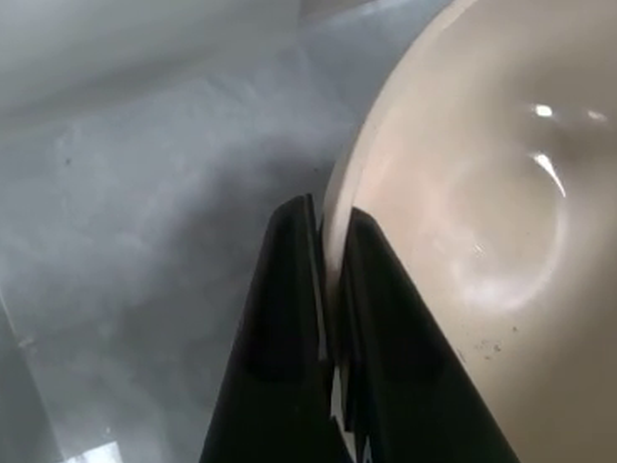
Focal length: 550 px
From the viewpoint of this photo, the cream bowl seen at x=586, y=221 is 161 millimetres away.
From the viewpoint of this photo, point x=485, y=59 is 133 millimetres away.
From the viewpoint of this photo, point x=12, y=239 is 640 millimetres away.
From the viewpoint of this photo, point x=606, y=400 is 152 millimetres away.
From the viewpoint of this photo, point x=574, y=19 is 131 millimetres away.
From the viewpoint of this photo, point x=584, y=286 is 162 millimetres away.
